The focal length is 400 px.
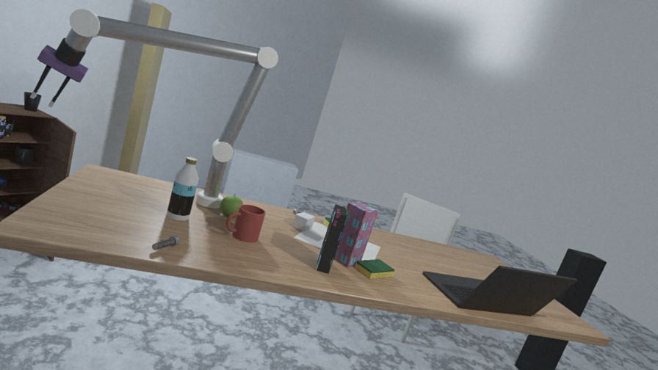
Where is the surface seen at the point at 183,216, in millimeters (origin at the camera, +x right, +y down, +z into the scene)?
(-422, 91, 1179)

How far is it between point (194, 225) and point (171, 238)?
0.544 feet

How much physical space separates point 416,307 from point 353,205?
33.6 centimetres

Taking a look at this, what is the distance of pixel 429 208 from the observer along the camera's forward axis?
2.857 metres

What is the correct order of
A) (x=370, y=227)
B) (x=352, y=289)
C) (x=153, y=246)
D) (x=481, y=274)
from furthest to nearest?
(x=481, y=274), (x=370, y=227), (x=352, y=289), (x=153, y=246)

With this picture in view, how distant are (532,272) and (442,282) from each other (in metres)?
0.286

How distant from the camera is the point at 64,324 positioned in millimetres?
1853

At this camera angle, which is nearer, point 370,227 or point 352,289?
point 352,289

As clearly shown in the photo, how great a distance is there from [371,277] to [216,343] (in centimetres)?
122.2

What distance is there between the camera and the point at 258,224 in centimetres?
117.2

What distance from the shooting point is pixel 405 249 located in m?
1.562

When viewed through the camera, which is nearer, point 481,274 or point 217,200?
point 217,200

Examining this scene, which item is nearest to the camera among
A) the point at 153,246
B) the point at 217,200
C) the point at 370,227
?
the point at 153,246

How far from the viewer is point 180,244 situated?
1028 mm

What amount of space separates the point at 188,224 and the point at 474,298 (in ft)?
2.785

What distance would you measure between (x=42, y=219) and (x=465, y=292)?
1.176 meters

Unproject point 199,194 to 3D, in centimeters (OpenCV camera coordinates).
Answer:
(-43.1, 3.1, 134.7)

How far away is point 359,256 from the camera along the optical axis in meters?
1.247

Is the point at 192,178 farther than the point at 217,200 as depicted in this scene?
No

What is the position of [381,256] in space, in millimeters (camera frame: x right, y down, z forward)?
(182, 249, 1407)

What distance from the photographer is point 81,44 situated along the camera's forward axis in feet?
3.470

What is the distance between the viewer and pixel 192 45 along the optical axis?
116.2 centimetres

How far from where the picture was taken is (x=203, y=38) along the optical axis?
1.179 meters
